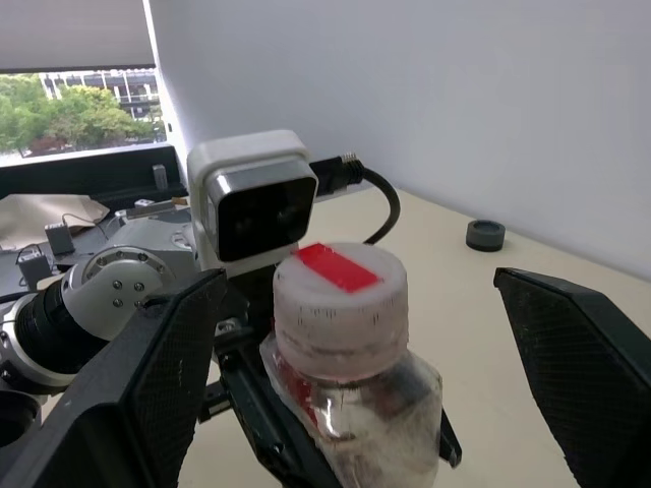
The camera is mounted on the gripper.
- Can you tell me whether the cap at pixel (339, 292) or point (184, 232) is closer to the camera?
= cap at pixel (339, 292)
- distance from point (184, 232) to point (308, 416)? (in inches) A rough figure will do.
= 6
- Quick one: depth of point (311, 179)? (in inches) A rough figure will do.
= 6
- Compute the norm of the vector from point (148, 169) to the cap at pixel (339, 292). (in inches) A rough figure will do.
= 56
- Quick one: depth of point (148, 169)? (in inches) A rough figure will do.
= 54
